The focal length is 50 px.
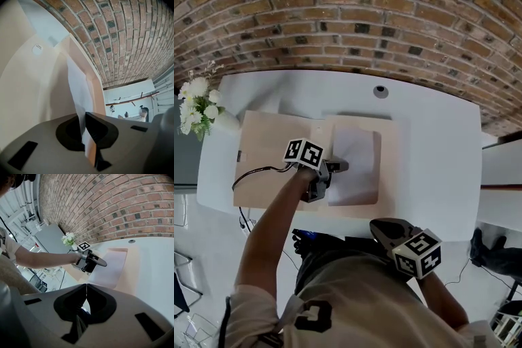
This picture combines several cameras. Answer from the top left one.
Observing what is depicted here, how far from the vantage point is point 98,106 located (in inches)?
6.99

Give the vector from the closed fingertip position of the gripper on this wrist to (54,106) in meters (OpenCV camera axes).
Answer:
(-0.062, -0.019, -0.030)

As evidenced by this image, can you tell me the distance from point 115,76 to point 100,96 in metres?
0.70

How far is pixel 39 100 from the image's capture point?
0.193 feet

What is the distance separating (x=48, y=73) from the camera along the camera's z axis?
0.08m

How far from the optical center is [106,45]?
29.0 centimetres

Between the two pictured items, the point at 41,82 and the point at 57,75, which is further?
the point at 57,75

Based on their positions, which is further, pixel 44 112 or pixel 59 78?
pixel 59 78

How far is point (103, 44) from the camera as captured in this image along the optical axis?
0.28 meters

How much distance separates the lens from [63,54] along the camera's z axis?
0.374 ft

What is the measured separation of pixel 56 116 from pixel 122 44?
1.717 ft

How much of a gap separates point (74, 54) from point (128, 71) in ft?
2.63

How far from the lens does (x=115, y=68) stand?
554 mm

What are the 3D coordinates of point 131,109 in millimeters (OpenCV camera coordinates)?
(1298, 657, 1167)

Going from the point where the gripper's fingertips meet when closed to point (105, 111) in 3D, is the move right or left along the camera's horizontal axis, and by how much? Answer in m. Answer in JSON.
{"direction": "right", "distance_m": 0.061}

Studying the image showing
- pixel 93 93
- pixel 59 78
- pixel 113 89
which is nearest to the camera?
pixel 59 78

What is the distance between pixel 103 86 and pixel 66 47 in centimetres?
107.7

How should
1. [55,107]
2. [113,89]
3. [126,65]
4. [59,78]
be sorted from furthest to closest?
[113,89] → [126,65] → [59,78] → [55,107]

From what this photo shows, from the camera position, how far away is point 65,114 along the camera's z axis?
0.10m

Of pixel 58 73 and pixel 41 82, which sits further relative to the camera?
pixel 58 73

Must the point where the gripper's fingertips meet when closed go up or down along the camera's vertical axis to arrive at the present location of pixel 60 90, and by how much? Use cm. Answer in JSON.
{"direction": "up", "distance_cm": 4.6}

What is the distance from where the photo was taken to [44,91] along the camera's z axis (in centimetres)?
6.8

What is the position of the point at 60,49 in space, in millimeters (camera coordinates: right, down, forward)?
(-65, -92, 101)

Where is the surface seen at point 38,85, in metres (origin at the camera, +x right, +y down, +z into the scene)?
(-0.075, -0.002, 0.061)

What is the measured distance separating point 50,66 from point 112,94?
1219 millimetres

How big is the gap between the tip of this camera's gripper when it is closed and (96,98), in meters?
0.09
